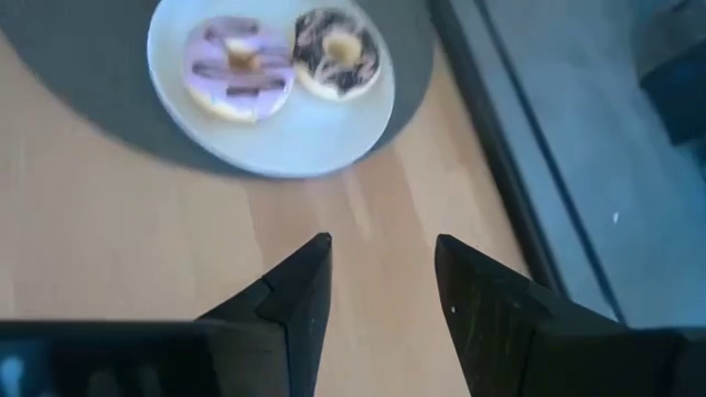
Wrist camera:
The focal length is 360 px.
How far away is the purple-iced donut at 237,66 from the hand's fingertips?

About 21.6 cm.

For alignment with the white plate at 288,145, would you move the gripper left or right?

Left.

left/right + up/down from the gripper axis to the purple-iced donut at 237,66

Left by 9.8 cm, then up by 5.4 cm.

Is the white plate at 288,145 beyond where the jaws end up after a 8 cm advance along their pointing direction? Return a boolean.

True

